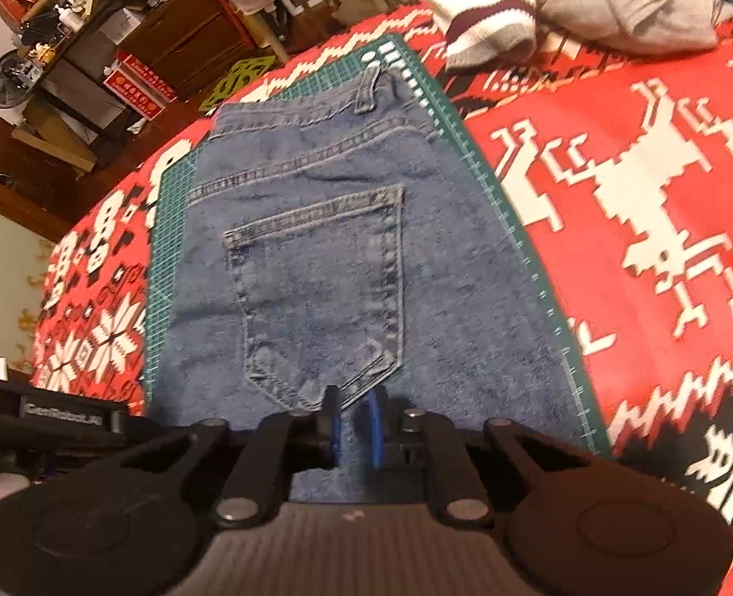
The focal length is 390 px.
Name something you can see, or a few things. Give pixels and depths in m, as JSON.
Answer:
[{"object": "red patterned blanket", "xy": [657, 228], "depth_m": 0.162}]

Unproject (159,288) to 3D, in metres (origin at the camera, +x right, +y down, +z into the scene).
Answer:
(-0.184, -0.008, 0.314)

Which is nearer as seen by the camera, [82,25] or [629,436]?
[629,436]

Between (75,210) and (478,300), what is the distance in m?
2.54

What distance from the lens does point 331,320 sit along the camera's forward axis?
0.21 metres

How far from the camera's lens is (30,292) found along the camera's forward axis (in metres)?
1.22

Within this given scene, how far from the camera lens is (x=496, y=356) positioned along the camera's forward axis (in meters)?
0.17

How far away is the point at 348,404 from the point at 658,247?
18.1 centimetres

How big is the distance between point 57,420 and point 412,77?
31.8 cm

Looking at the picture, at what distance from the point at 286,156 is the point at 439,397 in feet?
0.60

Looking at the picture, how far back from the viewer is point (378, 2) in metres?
0.82

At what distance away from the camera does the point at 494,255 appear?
0.608 ft

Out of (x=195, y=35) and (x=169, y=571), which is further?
(x=195, y=35)

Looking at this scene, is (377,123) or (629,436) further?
(377,123)

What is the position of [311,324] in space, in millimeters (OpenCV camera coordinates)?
(-30, 15, 217)

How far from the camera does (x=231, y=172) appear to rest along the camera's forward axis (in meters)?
0.26

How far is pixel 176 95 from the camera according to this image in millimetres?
1603

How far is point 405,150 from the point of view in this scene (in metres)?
0.21
